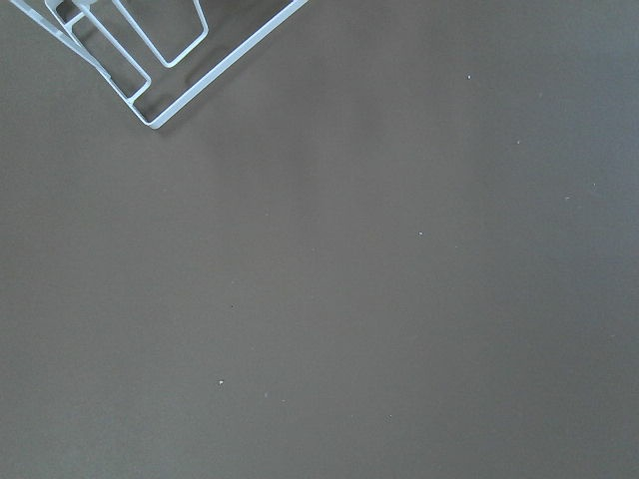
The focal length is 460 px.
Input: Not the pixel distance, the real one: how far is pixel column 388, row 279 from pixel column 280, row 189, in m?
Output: 0.115 meters
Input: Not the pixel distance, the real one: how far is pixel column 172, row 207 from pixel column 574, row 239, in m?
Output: 0.328 meters
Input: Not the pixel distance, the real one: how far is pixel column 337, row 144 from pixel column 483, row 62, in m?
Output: 0.135 meters
